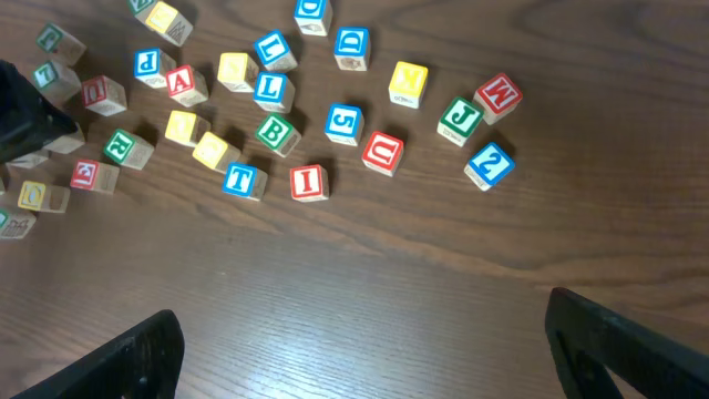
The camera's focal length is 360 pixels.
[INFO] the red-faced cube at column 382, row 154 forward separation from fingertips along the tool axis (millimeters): 245
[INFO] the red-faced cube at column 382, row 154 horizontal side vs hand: right
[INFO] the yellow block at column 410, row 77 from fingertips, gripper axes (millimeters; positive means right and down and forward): 54, -34, 281
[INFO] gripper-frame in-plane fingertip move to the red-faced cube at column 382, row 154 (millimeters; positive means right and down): 27, 30
